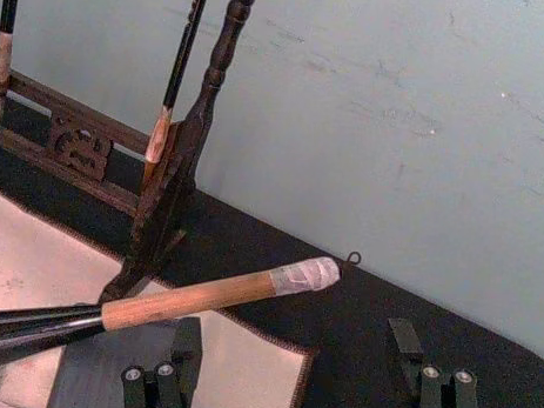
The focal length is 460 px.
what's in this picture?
a robot gripper's view of a brush-like stick with a pale tip, with a dark wooden hanging rack and a light mat on a black surface behind it.
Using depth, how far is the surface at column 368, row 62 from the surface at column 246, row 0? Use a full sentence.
The surface at column 368, row 62 and the surface at column 246, row 0 are 18.0 cm apart.
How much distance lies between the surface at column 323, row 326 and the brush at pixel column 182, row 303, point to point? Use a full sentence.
In the real scene, the surface at column 323, row 326 and the brush at pixel column 182, row 303 are separated by 18.3 cm, point to point.
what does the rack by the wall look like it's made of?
dark carved wood
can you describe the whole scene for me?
a dark carved wooden rack with brush-like sticks hanging from it stands on a black surface against a pale, scuffed wall. in front of it, a stick with a black end, a tan middle and a whitish wrapped tip lies across the view, above a pale mat with a dark edge. two black gripper fingers show at the bottom.
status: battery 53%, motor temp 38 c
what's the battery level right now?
the battery is at 53%.
